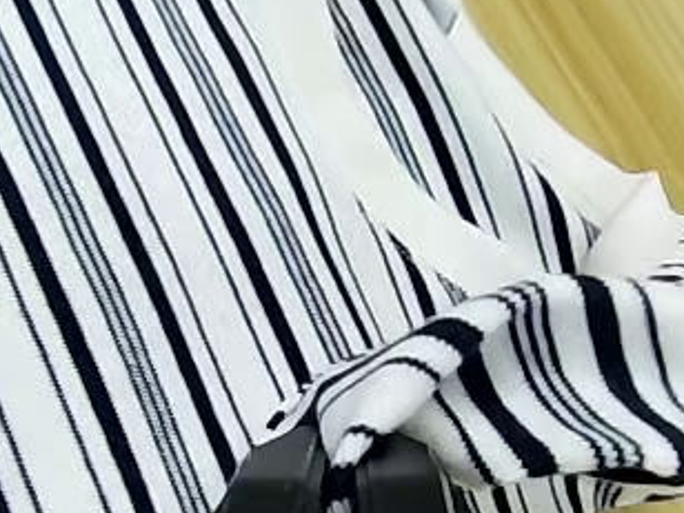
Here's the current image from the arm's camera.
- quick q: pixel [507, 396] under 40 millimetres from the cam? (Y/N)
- N
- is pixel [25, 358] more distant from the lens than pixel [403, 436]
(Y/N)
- Y
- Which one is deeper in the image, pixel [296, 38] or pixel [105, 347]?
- pixel [296, 38]
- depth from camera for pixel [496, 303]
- 98 millimetres
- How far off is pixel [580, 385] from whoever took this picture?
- 95 millimetres
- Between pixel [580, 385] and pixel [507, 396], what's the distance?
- 11 millimetres
